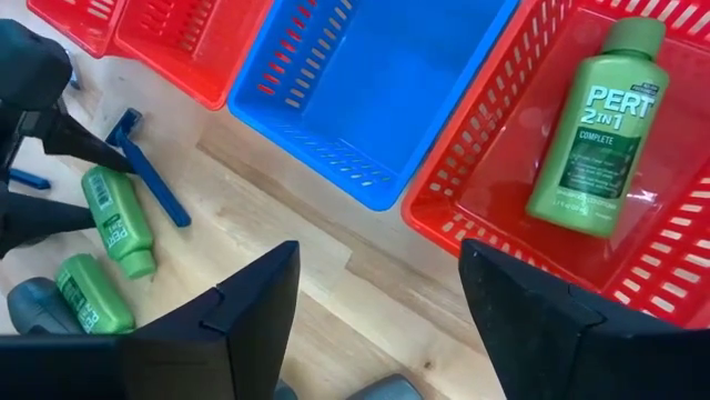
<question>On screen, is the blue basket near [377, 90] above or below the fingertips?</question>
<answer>above</answer>
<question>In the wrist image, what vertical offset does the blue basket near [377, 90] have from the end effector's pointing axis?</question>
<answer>4.0cm up</answer>
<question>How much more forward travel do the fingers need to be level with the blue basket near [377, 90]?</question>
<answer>13.9cm</answer>
